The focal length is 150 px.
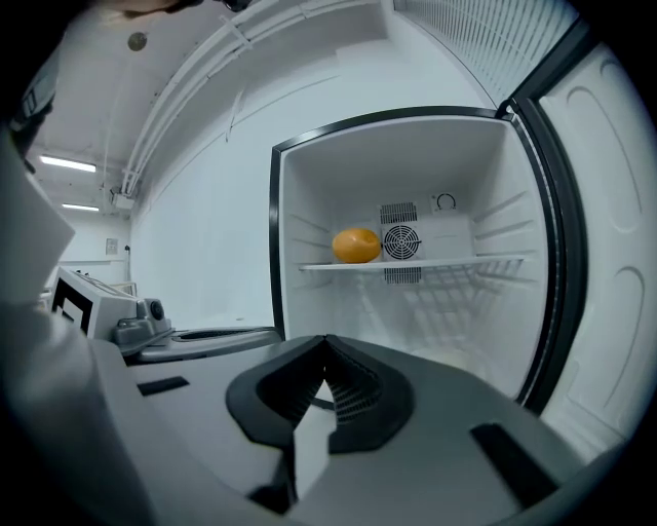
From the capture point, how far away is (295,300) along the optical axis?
24.5 centimetres

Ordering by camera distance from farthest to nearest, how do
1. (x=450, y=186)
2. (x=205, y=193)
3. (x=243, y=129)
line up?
(x=205, y=193)
(x=243, y=129)
(x=450, y=186)

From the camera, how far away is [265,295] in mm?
735

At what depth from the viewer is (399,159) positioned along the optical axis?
0.768 ft

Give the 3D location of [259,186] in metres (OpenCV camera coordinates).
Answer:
(-0.379, -0.404, 0.762)

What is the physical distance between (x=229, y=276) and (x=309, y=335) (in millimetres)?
803

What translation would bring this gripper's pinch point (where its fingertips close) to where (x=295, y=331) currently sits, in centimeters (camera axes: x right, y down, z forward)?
(-4.7, 6.3, 13.1)

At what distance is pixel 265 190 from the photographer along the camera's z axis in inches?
29.27

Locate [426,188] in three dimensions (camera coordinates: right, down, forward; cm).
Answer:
(23.3, -17.0, 31.2)

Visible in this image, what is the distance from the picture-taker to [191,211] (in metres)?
1.074

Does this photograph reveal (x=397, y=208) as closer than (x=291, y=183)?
No

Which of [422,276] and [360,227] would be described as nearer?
[422,276]

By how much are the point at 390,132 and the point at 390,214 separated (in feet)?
0.682

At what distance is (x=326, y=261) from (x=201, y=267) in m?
1.138

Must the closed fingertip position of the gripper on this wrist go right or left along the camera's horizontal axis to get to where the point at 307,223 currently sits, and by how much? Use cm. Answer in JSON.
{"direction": "left", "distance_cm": 3.3}

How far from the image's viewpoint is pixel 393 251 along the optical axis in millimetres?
352

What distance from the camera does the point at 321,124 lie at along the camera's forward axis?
0.631 meters

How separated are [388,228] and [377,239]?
0.139 m

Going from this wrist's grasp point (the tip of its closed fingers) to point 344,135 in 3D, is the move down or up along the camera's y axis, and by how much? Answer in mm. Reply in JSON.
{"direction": "up", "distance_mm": 238}

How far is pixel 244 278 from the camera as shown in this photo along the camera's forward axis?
0.792m

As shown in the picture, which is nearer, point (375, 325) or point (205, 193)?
point (375, 325)

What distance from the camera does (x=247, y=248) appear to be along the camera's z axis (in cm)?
78.2

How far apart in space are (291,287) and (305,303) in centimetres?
5.2

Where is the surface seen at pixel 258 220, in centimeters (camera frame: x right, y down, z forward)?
(-36.6, -20.7, 75.5)

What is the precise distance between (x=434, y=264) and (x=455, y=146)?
0.202 meters

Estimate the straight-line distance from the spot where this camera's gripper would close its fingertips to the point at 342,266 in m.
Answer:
0.133

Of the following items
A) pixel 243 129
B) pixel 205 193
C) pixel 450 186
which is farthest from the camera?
pixel 205 193
